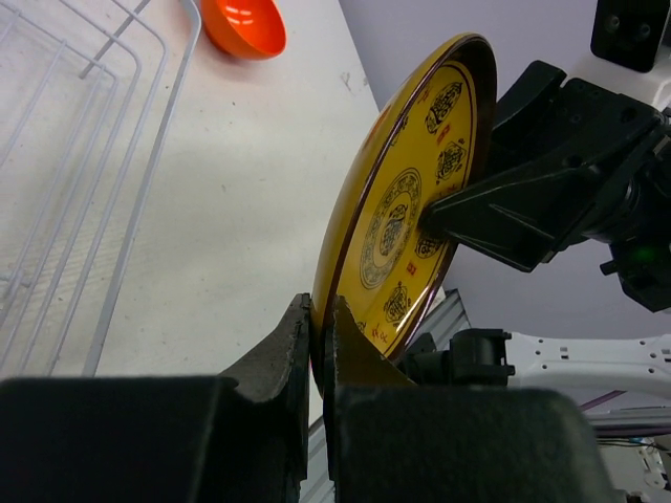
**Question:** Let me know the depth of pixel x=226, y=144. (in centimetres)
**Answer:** About 44.8 centimetres from the camera.

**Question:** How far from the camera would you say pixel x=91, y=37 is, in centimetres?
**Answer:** The camera is 35.2 centimetres from pixel x=91, y=37.

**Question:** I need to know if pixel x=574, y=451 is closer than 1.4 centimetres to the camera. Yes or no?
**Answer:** no

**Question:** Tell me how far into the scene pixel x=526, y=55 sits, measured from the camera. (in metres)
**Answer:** Pixel x=526, y=55 sits about 0.689 metres away.

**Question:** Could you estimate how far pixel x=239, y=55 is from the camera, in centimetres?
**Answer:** Somewhere near 46.3 centimetres.

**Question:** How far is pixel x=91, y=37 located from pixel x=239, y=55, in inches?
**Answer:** ~6.1 inches

